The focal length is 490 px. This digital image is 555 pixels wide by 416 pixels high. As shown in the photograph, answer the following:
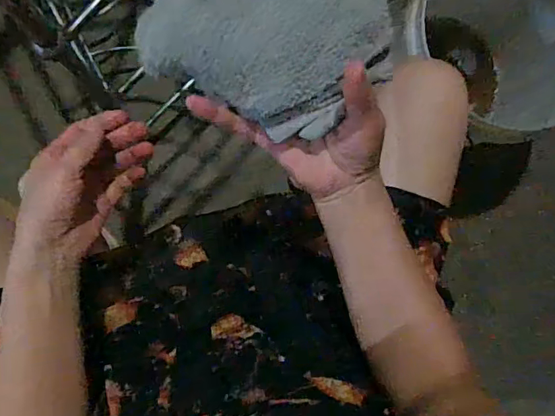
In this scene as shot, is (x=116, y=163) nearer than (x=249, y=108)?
No

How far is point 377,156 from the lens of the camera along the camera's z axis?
392mm

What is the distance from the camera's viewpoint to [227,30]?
0.337 metres

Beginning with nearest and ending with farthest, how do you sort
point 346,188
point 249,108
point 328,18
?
1. point 328,18
2. point 249,108
3. point 346,188

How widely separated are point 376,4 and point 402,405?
12.25 inches

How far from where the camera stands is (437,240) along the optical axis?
0.526m

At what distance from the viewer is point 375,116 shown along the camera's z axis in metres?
0.371

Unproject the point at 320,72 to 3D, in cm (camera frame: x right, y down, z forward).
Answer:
(3.0, -9.4, 35.2)

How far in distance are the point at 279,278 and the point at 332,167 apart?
0.276 m

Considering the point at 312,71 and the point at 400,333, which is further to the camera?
the point at 400,333

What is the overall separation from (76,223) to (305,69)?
22.9 cm

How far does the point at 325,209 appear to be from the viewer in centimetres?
42.5

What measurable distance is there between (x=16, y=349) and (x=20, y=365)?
13 millimetres

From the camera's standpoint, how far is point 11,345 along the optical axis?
37.4 centimetres

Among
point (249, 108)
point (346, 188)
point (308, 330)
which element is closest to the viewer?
point (249, 108)

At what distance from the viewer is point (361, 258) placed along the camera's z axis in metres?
0.422

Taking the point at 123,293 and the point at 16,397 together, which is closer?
the point at 16,397

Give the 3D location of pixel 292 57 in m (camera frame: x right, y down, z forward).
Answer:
(0.011, -0.102, 0.343)

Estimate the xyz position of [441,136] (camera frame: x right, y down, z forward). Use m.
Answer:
(0.172, -0.074, 0.524)

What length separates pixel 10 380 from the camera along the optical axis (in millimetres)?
365

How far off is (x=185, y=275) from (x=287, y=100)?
0.349 m

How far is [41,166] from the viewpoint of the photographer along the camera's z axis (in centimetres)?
41.6

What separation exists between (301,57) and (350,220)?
0.143 metres
